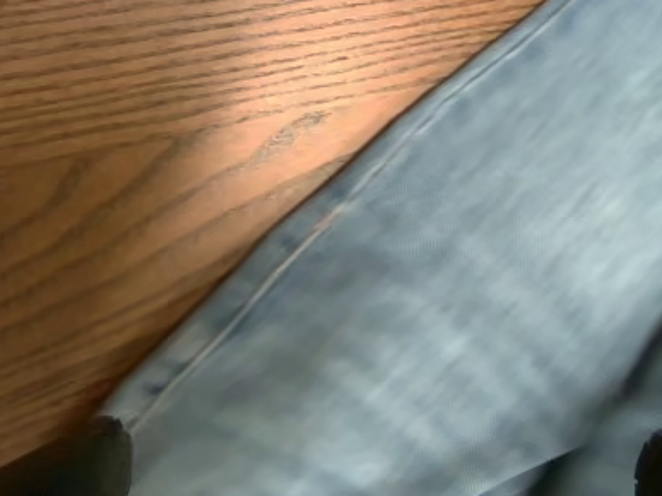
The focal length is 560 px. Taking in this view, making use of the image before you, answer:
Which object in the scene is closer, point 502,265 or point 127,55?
point 127,55

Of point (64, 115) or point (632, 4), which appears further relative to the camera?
point (632, 4)

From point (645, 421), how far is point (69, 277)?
27.8 centimetres

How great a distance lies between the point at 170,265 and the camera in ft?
0.713

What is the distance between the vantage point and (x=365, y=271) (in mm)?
231

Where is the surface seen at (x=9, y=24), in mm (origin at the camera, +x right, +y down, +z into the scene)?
(-104, -73, 193)

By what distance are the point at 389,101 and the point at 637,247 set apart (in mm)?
142

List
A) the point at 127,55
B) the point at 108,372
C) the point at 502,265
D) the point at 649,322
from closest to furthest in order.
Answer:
the point at 127,55
the point at 108,372
the point at 502,265
the point at 649,322

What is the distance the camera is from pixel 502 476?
26.6cm

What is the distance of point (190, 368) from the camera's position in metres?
0.226

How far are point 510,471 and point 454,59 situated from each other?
19.7 centimetres

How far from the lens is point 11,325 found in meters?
0.211

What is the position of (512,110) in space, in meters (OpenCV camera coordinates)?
(0.077, -0.058, 0.229)

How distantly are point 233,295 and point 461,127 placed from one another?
11.5cm

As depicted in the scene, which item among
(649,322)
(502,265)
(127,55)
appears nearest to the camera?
(127,55)

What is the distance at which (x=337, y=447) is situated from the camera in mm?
245

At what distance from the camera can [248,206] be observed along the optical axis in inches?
8.58

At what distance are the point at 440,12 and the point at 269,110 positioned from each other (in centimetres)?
7.8

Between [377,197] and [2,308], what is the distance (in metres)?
0.143

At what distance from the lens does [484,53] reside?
22.3cm

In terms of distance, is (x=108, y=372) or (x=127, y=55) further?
(x=108, y=372)

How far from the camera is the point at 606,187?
24.5cm

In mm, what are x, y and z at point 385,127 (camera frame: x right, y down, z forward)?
(22, -48, 221)
